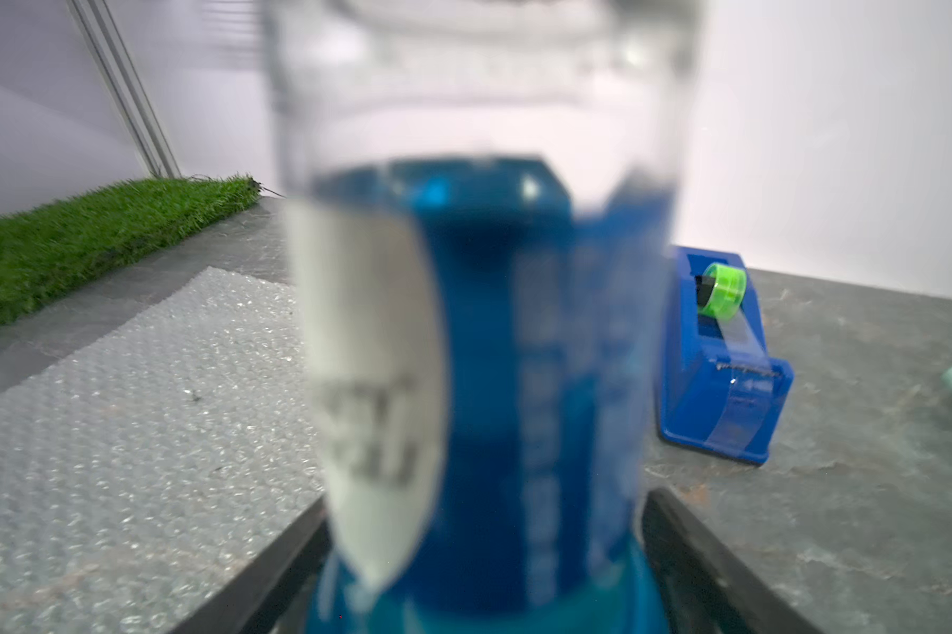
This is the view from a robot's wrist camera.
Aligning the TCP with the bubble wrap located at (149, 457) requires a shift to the left.
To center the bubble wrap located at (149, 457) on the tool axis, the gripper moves 0.211m to the left and 0.084m down.
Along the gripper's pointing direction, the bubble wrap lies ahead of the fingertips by 0.094m.
